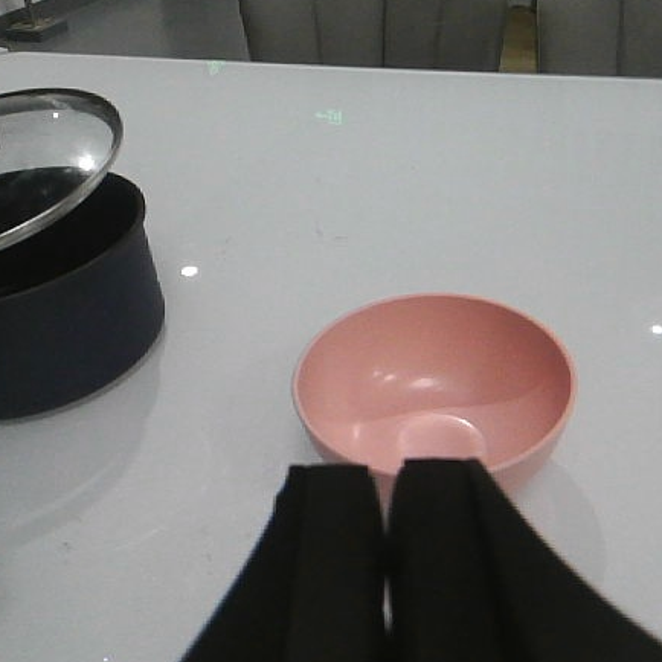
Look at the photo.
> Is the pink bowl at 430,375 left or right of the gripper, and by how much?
1.2 inches to the right.
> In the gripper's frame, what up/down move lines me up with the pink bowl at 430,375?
4.2 inches down.
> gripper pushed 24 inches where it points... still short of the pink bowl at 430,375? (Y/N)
N.
